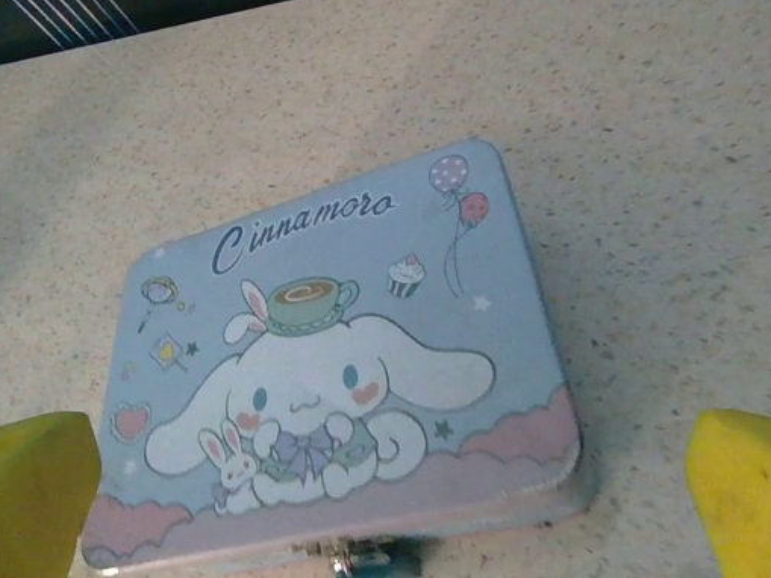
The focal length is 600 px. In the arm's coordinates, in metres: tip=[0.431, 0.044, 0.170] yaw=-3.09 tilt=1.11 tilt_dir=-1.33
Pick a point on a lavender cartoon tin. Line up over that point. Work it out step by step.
Lavender cartoon tin: at (337, 374)
Spot straight below the gripper: (550, 550)
Error right in the image ≈ -0.052 m
Error up in the image ≈ 0.048 m
Image right, in the arm's axes = (cos(yaw), sin(yaw)) = (cos(-3.09), sin(-3.09)) = (-0.999, -0.052)
Image up, in the arm's axes = (-sin(yaw), cos(yaw)) = (0.052, -0.999)
Move = error right × image right + error up × image up = -0.052 × (-0.999, -0.052) + 0.048 × (0.052, -0.999) = (0.054, -0.045) m
Goal = tip + move = (0.431, 0.044) + (0.054, -0.045) = (0.485, -0.001) m
Length of the move = √(0.054² + (-0.045)²) = 0.070 m
Lined up before moving (within 0.02 m)? 0.070 ≥ 0.02, so no
